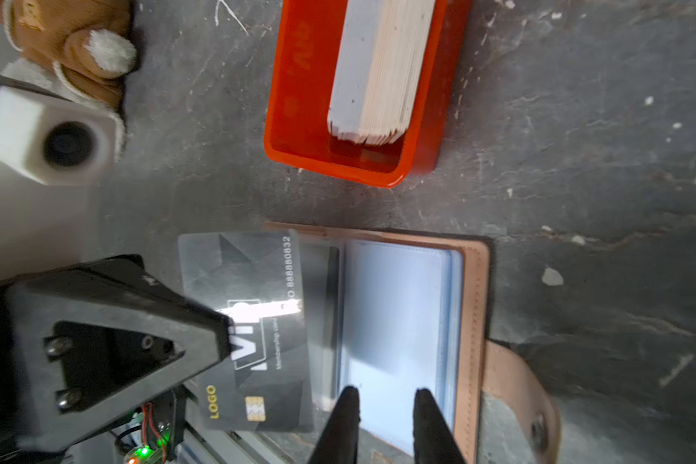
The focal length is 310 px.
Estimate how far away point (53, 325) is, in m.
0.12
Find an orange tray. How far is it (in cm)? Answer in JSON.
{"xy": [300, 142], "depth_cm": 17.7}
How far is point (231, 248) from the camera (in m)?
0.13
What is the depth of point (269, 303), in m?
0.13
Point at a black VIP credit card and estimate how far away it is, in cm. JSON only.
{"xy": [240, 269], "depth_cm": 12.9}
